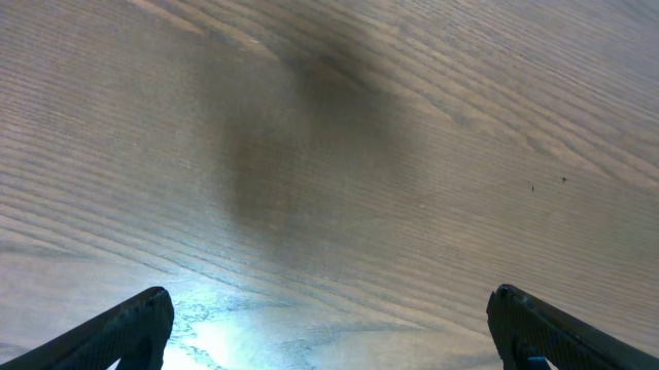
(1) Tell me the distance from the viewpoint to the spot at x=297, y=300.
Options: 1108 mm | 253 mm | 529 mm
Solution: 253 mm
(2) Compute the depth of the spot at x=445, y=326 in camera coordinates.
Options: 2928 mm | 1335 mm | 277 mm | 608 mm
Solution: 277 mm
(3) Taking the spot at x=291, y=340 as the closer one, how much farther is the spot at x=445, y=69?
Options: 57 mm | 28 mm
Solution: 57 mm
(4) Pick the farther one: the spot at x=58, y=353 or the spot at x=136, y=86.
Options: the spot at x=136, y=86 | the spot at x=58, y=353
Solution: the spot at x=136, y=86
(5) Estimate the distance from the camera to the spot at x=27, y=337.
Options: 418 mm | 108 mm | 212 mm
Solution: 212 mm
(6) What is the distance between the spot at x=445, y=326 and the spot at x=297, y=300, measured point to point?
Options: 127 mm | 233 mm
Solution: 127 mm
